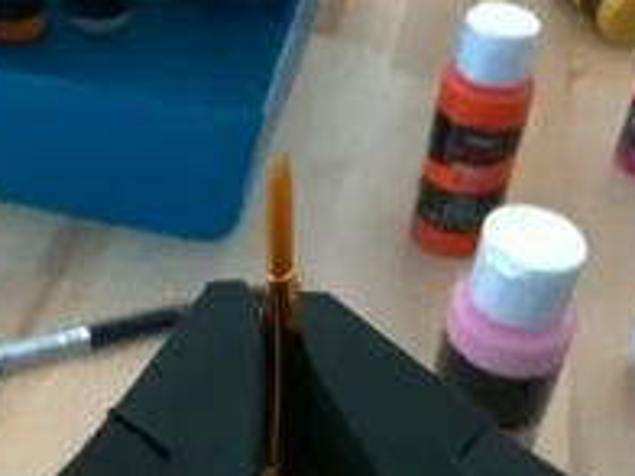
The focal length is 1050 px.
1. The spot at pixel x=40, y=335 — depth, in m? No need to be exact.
0.37 m
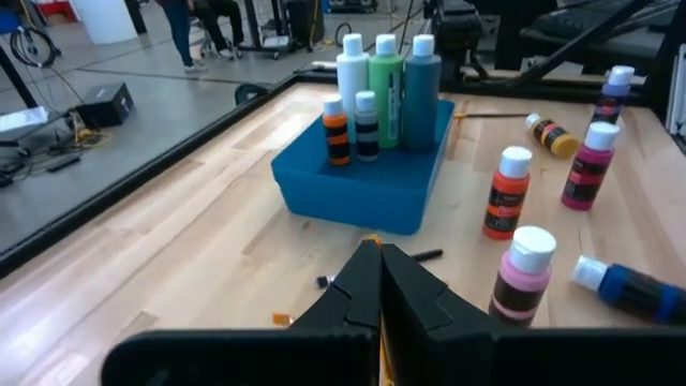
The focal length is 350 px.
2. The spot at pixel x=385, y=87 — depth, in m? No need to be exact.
0.49 m
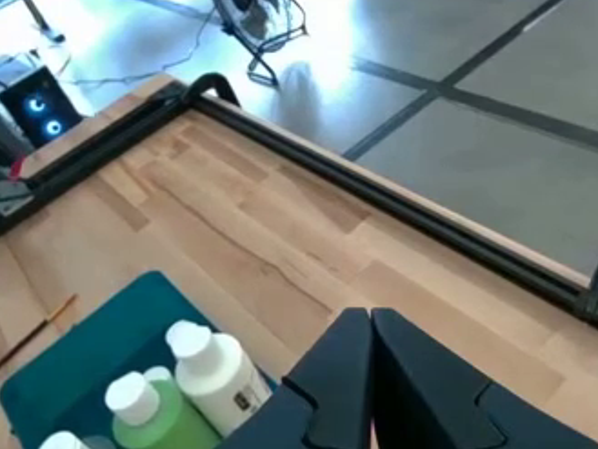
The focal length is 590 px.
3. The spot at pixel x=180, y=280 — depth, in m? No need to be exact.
0.68 m
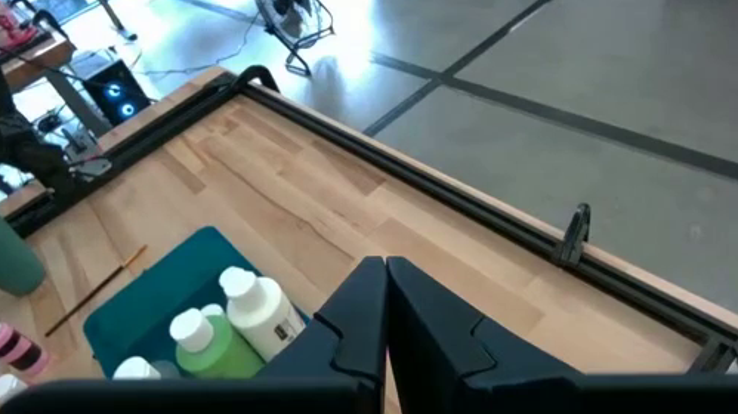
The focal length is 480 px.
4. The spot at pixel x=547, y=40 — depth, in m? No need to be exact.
2.33 m
